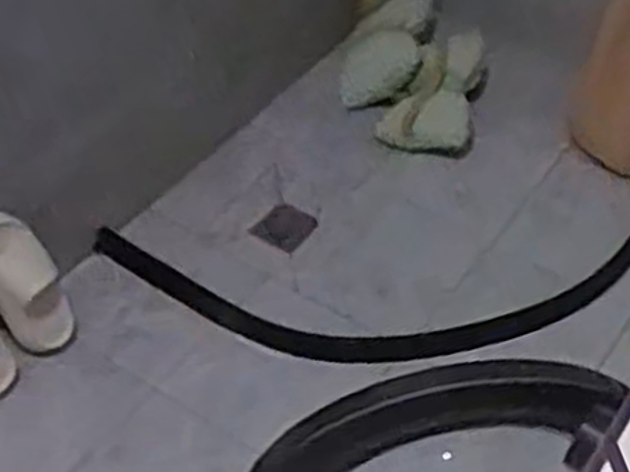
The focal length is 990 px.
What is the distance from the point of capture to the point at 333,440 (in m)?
0.897

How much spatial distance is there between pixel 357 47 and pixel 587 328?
0.754 m

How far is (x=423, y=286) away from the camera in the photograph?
5.553 feet

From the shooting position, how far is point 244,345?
1.623 meters

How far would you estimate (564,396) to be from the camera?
0.843 m

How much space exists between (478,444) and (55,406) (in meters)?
0.923

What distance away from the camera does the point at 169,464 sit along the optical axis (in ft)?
4.977

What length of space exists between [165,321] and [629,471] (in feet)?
3.824

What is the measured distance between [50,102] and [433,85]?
73.7cm

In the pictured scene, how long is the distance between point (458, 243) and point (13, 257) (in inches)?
29.23

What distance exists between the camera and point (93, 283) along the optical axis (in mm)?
1703

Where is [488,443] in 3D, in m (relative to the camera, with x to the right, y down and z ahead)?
(0.154, 0.185, 0.871)

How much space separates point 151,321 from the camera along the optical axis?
5.483 feet

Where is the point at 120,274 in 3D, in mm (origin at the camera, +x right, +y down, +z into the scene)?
(-320, 64, 1702)

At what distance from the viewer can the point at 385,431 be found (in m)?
0.865

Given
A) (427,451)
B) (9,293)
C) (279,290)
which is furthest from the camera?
(279,290)

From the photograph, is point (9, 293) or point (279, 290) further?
point (279, 290)

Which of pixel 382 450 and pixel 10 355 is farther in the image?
pixel 10 355

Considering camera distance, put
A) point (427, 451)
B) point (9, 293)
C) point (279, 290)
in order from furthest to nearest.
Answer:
point (279, 290)
point (9, 293)
point (427, 451)

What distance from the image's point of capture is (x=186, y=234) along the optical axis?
179.1 centimetres

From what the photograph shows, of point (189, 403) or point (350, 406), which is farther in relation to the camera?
point (189, 403)

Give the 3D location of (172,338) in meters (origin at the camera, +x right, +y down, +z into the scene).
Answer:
(-0.228, 0.167, 1.649)

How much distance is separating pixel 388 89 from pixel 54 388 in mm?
825
